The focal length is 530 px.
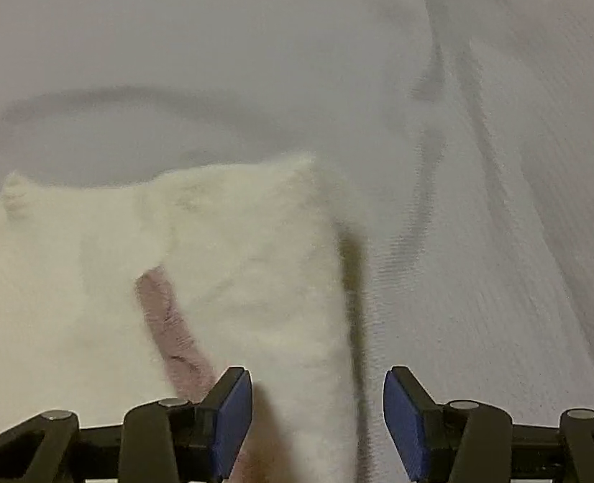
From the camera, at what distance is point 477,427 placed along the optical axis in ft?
0.281

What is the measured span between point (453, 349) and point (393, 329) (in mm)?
20

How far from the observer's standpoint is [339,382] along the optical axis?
0.522 ft

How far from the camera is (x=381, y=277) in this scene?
0.579ft

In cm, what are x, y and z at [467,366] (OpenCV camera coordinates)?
(5.1, 3.7, 15.3)

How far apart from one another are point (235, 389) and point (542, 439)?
65 millimetres

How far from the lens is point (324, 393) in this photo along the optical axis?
15.8 centimetres

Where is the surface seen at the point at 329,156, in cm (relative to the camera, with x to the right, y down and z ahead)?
(1.3, -3.3, 21.0)

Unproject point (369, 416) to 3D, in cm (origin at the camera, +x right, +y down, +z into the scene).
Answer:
(2.1, 5.2, 15.5)

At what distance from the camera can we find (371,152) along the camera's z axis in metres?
0.205

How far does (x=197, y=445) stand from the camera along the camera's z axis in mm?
92

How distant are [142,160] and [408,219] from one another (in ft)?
0.427

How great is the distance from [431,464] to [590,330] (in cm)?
8.9

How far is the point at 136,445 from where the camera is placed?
79 millimetres

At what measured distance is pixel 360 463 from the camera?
0.148 metres

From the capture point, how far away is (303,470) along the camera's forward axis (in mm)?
149

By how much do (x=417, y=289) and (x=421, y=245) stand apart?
0.016m

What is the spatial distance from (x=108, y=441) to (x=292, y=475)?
0.254 feet
